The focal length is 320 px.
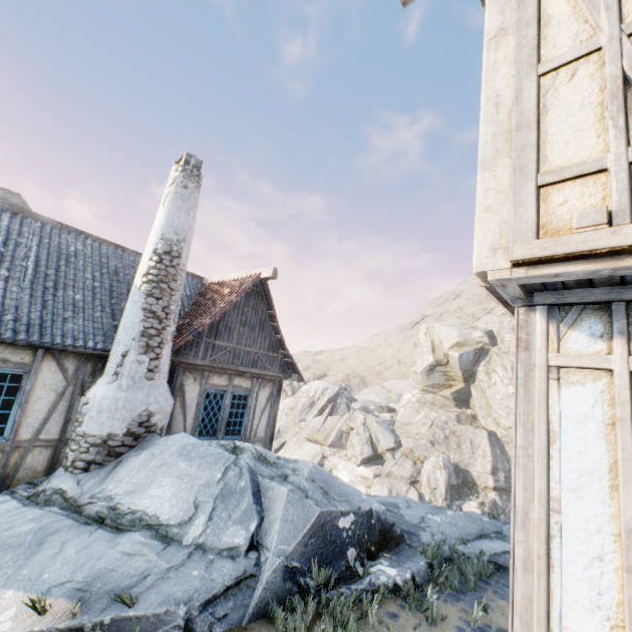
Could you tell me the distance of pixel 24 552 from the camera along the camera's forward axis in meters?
4.16

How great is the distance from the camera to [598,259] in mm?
1894

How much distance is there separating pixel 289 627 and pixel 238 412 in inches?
231

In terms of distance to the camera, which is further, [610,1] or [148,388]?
[148,388]

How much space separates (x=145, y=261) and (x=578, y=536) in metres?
8.00

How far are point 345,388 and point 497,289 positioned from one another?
124ft

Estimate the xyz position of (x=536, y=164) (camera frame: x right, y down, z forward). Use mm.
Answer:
(1491, -1029, 2171)

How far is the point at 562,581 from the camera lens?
205 cm

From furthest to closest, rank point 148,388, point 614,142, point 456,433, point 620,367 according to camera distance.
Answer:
point 456,433, point 148,388, point 620,367, point 614,142

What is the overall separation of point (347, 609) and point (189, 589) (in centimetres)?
203

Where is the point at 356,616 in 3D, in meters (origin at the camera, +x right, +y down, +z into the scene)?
(0.56, 4.15, 4.45)

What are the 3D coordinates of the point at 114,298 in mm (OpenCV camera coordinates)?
(-5083, -443, 8107)

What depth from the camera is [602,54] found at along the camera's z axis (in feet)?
6.87

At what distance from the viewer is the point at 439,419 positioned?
31973 millimetres

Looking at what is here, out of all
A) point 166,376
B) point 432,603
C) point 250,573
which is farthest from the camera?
point 166,376

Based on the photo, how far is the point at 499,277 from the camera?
2.25m

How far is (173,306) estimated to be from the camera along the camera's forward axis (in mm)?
7319

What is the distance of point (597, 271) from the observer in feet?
6.29

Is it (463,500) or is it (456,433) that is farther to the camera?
(456,433)

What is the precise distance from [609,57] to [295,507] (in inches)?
236

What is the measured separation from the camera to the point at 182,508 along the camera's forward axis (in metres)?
5.06

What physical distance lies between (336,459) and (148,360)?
2765cm

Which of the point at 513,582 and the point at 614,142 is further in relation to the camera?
the point at 513,582
